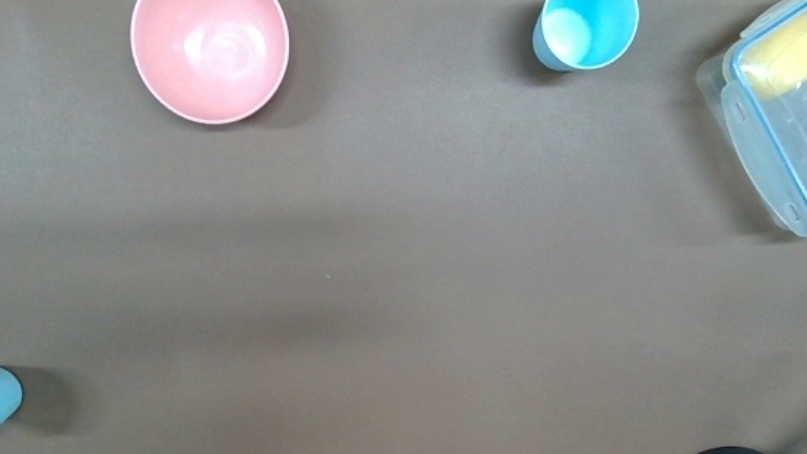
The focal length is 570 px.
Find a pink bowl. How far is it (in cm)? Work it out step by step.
Location: (210, 35)
Edges: (132, 39), (288, 39)
Apparent span = 288 - 132 = 156 px
Real span ≈ 13.1 cm
Depth = focal length * real span / apparent span = 570 * 13.1 / 156 = 47.9 cm
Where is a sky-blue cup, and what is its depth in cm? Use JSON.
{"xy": [590, 18], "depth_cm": 50.2}
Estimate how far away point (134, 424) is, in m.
0.605
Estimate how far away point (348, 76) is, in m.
0.527
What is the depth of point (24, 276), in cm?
57.0
